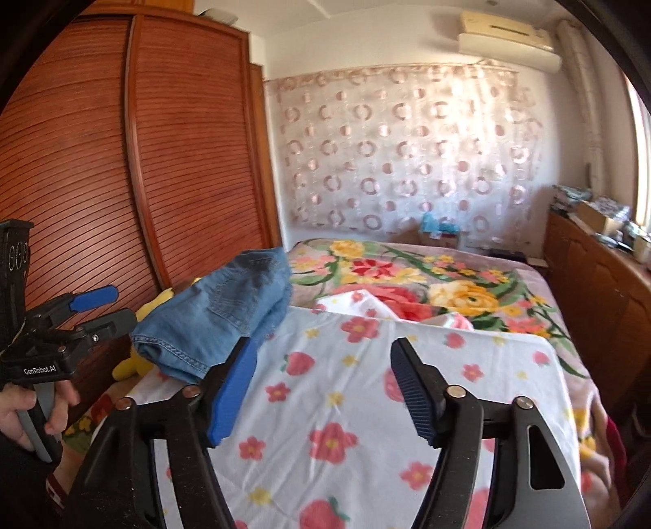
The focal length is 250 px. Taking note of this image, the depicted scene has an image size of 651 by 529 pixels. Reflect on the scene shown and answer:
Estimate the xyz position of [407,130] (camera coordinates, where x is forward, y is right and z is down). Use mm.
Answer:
(1647, 639, -1159)

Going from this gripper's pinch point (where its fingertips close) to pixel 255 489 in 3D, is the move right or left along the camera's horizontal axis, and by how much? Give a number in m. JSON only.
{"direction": "left", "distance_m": 0.070}

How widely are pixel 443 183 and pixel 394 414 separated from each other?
1923mm

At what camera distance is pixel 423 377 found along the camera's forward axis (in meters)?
0.088

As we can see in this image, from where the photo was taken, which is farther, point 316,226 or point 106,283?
point 316,226

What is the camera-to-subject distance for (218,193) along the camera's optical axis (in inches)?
42.39

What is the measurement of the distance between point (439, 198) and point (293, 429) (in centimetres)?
198.1

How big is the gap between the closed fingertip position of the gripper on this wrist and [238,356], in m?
0.045

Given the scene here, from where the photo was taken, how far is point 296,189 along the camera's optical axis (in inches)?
88.23

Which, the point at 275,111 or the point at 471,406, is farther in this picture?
the point at 275,111

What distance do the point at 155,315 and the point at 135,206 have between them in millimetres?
600

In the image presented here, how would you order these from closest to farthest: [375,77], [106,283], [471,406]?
[471,406]
[106,283]
[375,77]

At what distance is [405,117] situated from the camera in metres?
1.604

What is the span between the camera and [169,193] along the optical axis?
32.51 inches

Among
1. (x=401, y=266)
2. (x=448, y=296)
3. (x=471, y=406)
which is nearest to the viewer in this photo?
(x=471, y=406)

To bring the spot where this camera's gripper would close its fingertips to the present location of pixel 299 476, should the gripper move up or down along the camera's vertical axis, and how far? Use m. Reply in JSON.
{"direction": "down", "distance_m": 0.163}

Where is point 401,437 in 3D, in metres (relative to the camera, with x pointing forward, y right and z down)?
(0.245, 0.088, 0.173)

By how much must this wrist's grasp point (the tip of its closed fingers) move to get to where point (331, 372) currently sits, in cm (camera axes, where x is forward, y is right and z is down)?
(21.3, 1.0, 8.6)

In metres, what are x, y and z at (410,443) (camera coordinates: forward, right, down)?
(0.236, 0.097, 0.177)

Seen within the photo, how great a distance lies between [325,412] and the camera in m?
0.285

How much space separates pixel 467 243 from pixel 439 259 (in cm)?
76.5

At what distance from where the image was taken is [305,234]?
2.426m

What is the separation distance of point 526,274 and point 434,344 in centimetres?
117.7

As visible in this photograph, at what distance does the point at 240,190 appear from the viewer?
47.61 inches

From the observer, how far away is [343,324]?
42.6 centimetres

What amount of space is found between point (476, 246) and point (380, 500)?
2.031m
